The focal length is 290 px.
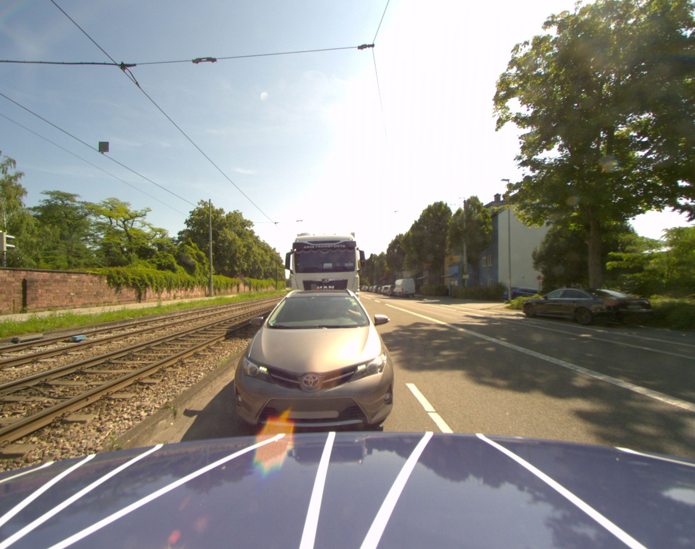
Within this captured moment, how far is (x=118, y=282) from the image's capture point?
18.3 meters

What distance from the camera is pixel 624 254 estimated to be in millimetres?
17428

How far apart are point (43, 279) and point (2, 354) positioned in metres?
10.3

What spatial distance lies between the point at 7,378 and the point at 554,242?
2646 centimetres

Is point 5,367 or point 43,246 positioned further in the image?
point 43,246

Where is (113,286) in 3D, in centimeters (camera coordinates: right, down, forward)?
(-1544, 81, 1801)

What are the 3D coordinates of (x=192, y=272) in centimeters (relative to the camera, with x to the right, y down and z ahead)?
(-1647, -19, 2938)

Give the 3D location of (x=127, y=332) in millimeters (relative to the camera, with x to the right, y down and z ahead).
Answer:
(-8324, 2179, 10278)

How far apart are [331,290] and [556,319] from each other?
37.3ft

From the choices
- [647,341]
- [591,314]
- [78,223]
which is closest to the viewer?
[647,341]

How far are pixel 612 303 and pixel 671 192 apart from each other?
23.5 ft

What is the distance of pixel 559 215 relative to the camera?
1546 cm

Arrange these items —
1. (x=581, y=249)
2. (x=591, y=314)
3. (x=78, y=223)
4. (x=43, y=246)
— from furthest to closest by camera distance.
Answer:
(x=78, y=223) → (x=43, y=246) → (x=581, y=249) → (x=591, y=314)

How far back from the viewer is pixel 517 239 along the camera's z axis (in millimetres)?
32174

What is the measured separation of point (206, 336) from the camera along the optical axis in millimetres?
9402

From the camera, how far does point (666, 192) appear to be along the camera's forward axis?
13.8 m

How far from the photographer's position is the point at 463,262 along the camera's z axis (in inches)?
1426

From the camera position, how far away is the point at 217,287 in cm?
3624

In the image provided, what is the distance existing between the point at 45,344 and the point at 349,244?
32.2ft

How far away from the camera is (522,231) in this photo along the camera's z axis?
32233 millimetres

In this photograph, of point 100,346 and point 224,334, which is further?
point 224,334

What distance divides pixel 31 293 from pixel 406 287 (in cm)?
3627

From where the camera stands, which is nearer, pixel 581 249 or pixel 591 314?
pixel 591 314
